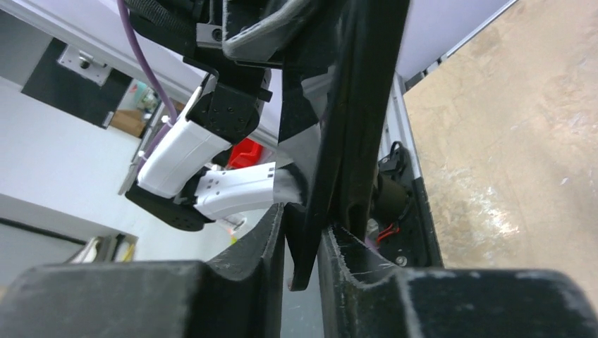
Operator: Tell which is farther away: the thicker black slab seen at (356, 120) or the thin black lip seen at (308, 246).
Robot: the thin black lip
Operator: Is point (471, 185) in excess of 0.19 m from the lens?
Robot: yes
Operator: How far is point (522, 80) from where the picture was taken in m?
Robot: 0.371 m
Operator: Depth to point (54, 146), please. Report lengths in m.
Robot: 2.247 m
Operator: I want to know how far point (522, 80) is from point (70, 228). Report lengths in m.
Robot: 2.724 m
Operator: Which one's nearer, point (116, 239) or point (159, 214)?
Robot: point (159, 214)
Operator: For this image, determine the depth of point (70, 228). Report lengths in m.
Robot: 2.188 m
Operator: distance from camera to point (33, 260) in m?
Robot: 2.058 m
